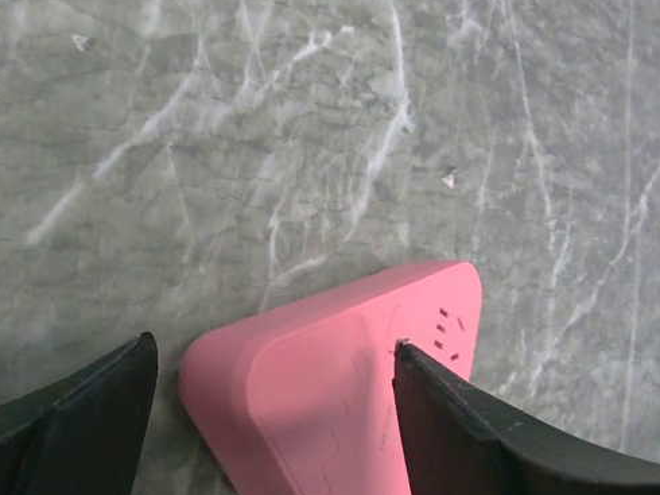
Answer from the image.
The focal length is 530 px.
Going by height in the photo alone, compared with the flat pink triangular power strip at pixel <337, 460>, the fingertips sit higher.
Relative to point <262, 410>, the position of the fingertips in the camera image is higher.
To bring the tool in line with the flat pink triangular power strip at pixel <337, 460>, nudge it right.
